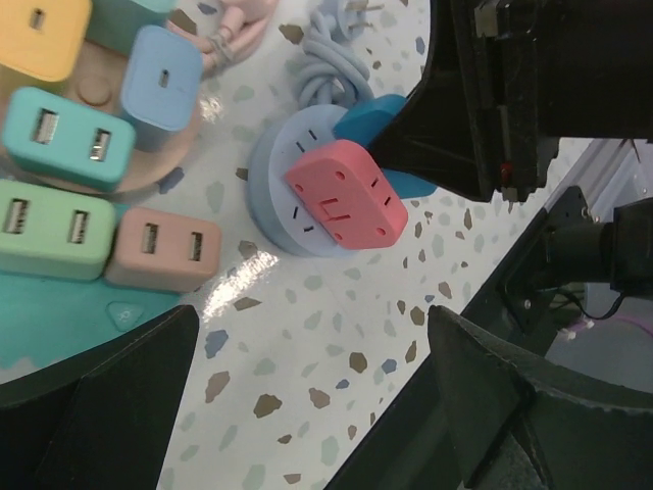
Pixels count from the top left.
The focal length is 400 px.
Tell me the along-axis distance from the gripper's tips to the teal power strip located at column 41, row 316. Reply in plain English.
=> About 0.8cm.
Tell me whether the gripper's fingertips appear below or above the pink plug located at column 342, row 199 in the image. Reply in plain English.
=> In the image, the gripper's fingertips are below the pink plug located at column 342, row 199.
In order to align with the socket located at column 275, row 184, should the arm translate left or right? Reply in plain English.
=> Left, I think.
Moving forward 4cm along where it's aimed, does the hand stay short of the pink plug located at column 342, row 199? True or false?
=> true
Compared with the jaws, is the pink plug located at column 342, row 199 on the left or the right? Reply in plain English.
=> My answer: right.
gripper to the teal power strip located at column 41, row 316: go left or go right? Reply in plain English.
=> Going by the photo, left.
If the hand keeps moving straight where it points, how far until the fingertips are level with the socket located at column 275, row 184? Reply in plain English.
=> 10.3cm from the fingertips.
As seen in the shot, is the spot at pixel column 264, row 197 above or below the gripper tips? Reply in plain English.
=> In the shot, the spot at pixel column 264, row 197 is above the gripper tips.
